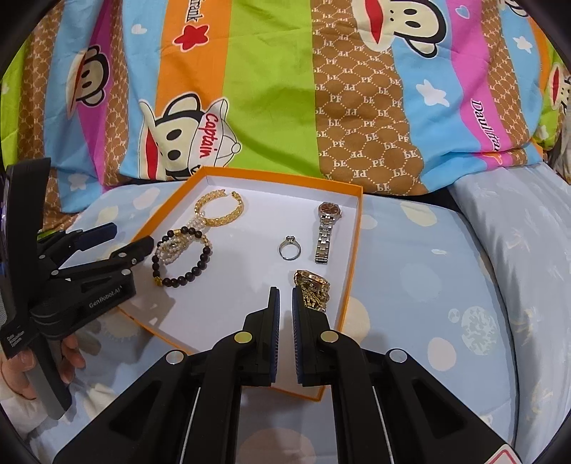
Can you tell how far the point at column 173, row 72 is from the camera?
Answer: 10.6 in
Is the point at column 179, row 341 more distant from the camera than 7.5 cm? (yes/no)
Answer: yes
